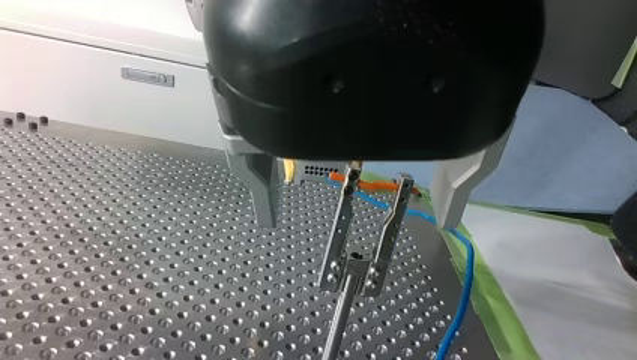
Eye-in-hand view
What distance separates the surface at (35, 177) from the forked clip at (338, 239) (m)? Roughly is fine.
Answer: It's about 0.41 meters.
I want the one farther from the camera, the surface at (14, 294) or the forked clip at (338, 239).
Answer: The surface at (14, 294) is further away.
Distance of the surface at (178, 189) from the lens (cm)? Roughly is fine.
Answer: Roughly 52 centimeters.
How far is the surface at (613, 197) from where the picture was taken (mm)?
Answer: Roughly 785 millimeters.
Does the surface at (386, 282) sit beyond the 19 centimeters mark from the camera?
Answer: Yes.
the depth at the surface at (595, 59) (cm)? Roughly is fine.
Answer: Estimated at 104 centimeters.
